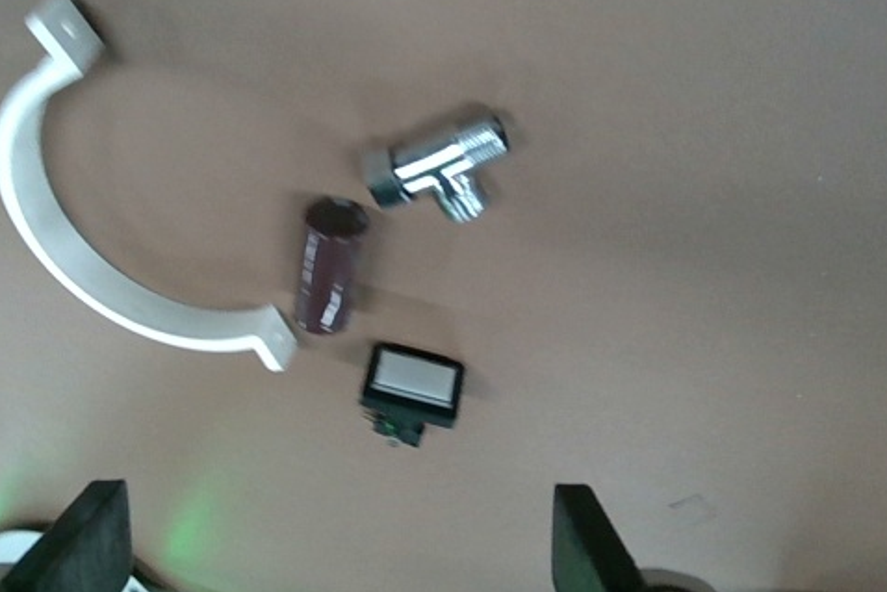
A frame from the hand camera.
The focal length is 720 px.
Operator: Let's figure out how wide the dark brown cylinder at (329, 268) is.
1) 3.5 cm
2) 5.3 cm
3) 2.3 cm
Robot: 3
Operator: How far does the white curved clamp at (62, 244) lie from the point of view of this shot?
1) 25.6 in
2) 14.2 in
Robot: 2
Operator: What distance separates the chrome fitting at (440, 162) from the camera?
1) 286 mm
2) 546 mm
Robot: 1
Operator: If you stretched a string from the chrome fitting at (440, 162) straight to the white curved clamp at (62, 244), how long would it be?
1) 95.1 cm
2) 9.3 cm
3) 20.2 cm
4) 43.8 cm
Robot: 3
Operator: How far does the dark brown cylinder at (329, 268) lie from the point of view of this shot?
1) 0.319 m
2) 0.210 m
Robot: 1
